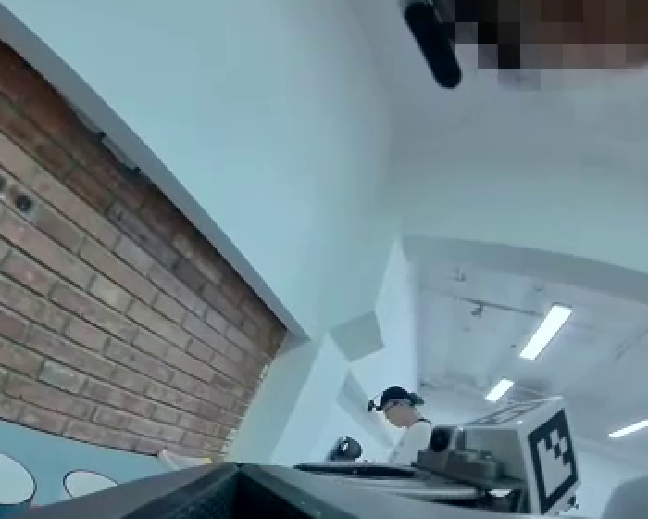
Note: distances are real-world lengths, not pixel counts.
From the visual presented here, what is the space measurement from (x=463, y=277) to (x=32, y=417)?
331.8 cm

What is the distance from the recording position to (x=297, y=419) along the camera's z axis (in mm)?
1023

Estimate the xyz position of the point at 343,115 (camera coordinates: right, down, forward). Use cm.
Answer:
(11.1, -65.7, 131.8)

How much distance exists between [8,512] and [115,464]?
56.6 cm

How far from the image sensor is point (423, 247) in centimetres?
157.0

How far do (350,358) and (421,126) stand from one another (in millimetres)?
1731

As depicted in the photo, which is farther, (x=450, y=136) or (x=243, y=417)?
(x=450, y=136)

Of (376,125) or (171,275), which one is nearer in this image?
(171,275)

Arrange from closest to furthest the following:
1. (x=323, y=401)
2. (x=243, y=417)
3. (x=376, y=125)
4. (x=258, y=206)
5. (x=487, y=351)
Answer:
(x=258, y=206) < (x=243, y=417) < (x=323, y=401) < (x=376, y=125) < (x=487, y=351)

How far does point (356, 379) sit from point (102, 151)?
1.732 m

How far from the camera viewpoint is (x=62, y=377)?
0.399 metres

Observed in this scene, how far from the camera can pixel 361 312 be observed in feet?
3.882

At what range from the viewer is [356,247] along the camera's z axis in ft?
4.645

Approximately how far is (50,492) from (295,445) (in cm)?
98.6

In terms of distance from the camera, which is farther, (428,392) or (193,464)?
(428,392)

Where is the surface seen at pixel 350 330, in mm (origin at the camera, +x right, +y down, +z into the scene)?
(125, 307, 1239)

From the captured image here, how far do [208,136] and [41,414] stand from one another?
2.538ft

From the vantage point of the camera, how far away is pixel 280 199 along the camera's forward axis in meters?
0.903

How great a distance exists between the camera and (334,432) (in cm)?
201.6

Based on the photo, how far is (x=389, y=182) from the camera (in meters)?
1.827

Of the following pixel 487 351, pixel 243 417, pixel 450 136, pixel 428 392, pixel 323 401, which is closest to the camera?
pixel 243 417

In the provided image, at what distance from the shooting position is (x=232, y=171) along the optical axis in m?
0.712

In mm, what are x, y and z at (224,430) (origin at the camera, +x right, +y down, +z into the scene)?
(-356, 662, 900)
